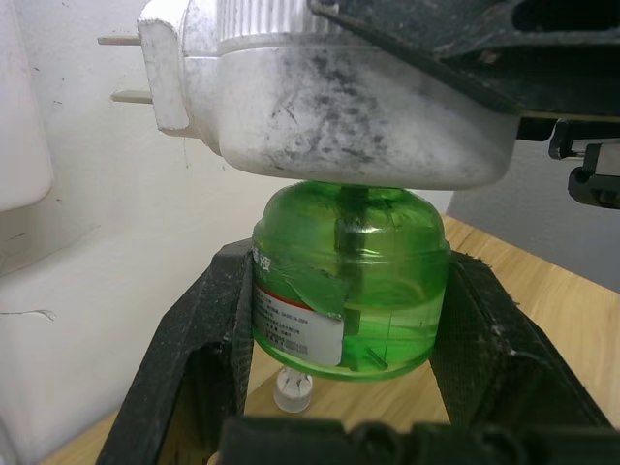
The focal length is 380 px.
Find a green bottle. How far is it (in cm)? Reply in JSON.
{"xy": [349, 282], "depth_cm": 7.0}
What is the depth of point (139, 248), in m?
0.217
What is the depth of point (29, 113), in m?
0.125
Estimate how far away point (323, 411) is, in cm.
27.1
